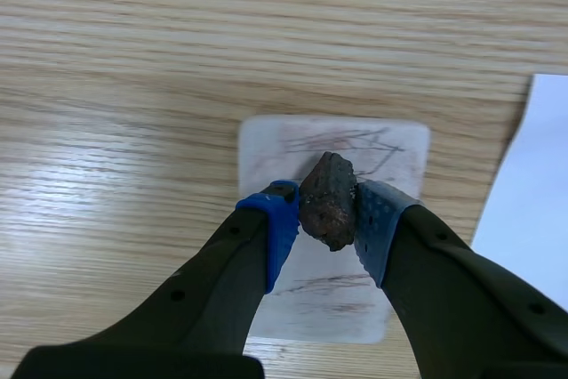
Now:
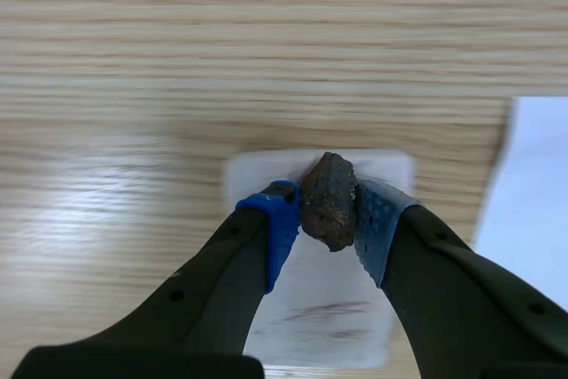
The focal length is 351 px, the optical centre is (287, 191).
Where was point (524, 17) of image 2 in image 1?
out of view
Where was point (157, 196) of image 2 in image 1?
[164, 157]
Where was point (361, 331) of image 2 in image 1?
[362, 305]
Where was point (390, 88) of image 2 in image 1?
[412, 57]
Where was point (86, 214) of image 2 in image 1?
[87, 174]
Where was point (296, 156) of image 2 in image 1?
[313, 120]
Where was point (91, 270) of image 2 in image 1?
[87, 234]
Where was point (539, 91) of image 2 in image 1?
[559, 69]
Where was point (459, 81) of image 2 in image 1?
[481, 54]
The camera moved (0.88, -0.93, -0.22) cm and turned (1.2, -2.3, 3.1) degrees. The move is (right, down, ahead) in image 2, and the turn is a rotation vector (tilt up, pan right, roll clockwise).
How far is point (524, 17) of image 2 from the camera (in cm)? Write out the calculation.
Same point in image 1: out of view, so can't triangulate
Depth ≈ 10.0 cm
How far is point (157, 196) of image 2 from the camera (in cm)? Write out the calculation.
Same point in image 1: (164, 157)
Lens distortion: small
With the camera's turn undone = (164, 157) rotated by (-1.2, 2.3, -3.1) degrees = (178, 171)
Parallax in y = 171 - 196 = -25 px
Pixels from centre = 171 - 191 = -20 px
Depth = (focal length · move down - pixels from centre · move ahead) / parallax = (351 · (-0.93) - (-20) · (-0.22)) / (-25) = (-326.43 - 4.4) / (-25) = -330.83 / (-25) = 13.2 cm
